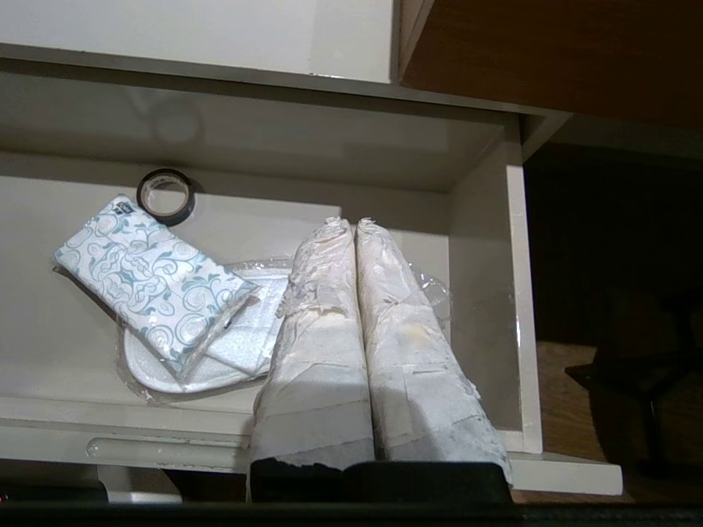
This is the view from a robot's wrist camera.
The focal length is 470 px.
**Width of the white soft printed tissue pack at (173, 295) greater than 180 mm?**
No.

**i need the depth for the white soft printed tissue pack at (173, 295)
In mm, please.**
Roughly 435 mm.

